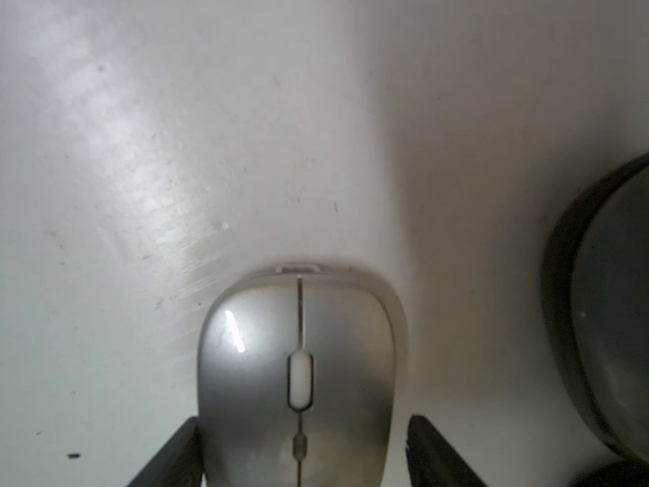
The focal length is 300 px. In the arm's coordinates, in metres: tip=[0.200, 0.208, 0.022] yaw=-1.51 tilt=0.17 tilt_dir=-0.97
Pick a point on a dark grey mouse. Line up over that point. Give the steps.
Dark grey mouse: at (648, 304)
Going straight down, the gripper lands at: (301, 438)
Error right in the picture ~ 0.095 m
Error up in the picture ~ 0.042 m
Picture right, in the arm's axes = (cos(yaw), sin(yaw)) = (cos(-1.51), sin(-1.51)) = (0.061, -0.998)
Picture up, in the arm's axes = (-sin(yaw), cos(yaw)) = (0.998, 0.061)
Move = error right * picture right + error up * picture up = 0.095 * (0.061, -0.998) + 0.042 * (0.998, 0.061) = (0.048, -0.092) m
Target = tip + move = (0.200, 0.208) + (0.048, -0.092) = (0.248, 0.116) m
Distance to move = sqrt(0.048**2 + (-0.092)**2) = 0.104 m
Already lined up (within 0.02 m)? 0.104 >= 0.02, so no
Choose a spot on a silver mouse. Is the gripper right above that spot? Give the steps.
Silver mouse: at (295, 374)
Going straight down, the gripper lands at: (301, 438)
Error right in the picture ~ -0.002 m
Error up in the picture ~ 0.028 m
Picture right, in the arm's axes = (cos(yaw), sin(yaw)) = (cos(-1.51), sin(-1.51)) = (0.061, -0.998)
Picture up, in the arm's axes = (-sin(yaw), cos(yaw)) = (0.998, 0.061)
Move = error right * picture right + error up * picture up = -0.002 * (0.061, -0.998) + 0.028 * (0.998, 0.061) = (0.028, 0.004) m
Target = tip + move = (0.200, 0.208) + (0.028, 0.004) = (0.228, 0.212) m
Distance to move = sqrt(0.028**2 + 0.004**2) = 0.028 m
Lined up (within 0.02 m)? 0.028 >= 0.02, so no
